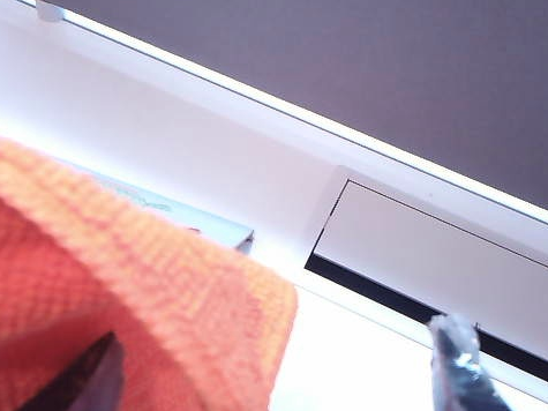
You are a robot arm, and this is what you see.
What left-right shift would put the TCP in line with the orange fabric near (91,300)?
3 cm to the left to line up with the orange fabric near (91,300).
